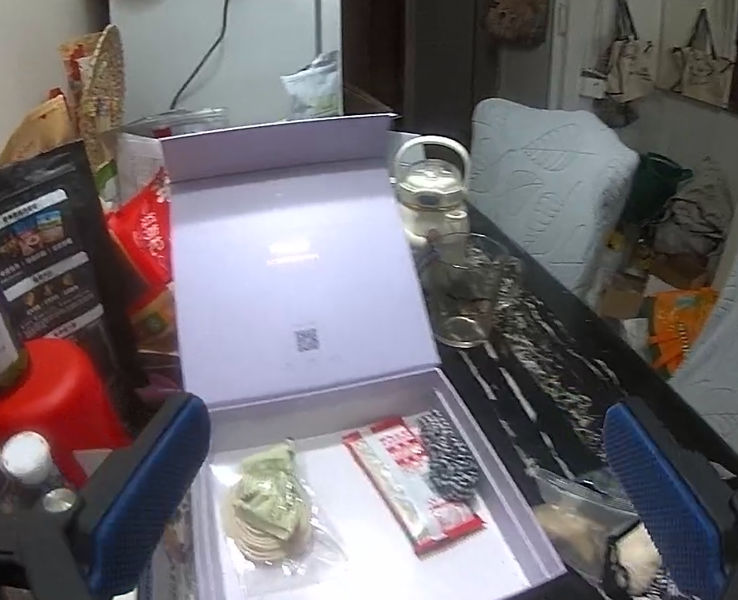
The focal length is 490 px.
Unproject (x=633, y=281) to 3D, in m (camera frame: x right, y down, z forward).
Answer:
(0.975, -0.052, 1.597)

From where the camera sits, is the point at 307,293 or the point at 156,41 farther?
the point at 156,41

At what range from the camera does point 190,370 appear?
1.294 feet

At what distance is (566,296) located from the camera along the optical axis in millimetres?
629

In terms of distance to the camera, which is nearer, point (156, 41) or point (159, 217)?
point (159, 217)

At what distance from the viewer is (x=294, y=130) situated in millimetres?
437

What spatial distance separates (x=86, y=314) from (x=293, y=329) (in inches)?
7.28

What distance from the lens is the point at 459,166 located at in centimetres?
59.2

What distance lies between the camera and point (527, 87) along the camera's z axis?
2141 mm

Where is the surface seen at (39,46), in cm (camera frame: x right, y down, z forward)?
(-58.7, -41.9, 60.8)

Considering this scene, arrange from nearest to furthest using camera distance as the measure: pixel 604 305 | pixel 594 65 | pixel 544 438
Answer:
pixel 544 438 < pixel 604 305 < pixel 594 65

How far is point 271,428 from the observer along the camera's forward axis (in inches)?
16.27

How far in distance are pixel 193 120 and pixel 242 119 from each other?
0.452 m

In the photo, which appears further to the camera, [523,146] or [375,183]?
[523,146]

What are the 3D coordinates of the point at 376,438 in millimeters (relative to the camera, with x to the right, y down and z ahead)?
(6, 125, 424)

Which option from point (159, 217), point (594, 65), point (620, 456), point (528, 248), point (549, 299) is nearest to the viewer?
point (620, 456)

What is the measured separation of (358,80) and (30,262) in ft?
12.594

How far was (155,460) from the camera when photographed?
86mm

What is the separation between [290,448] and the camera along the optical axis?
35.8 cm

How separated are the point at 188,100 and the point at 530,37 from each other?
173.6cm

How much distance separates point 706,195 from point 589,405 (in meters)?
1.830

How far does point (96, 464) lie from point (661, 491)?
31.6 cm

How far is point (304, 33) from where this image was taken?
92.4cm
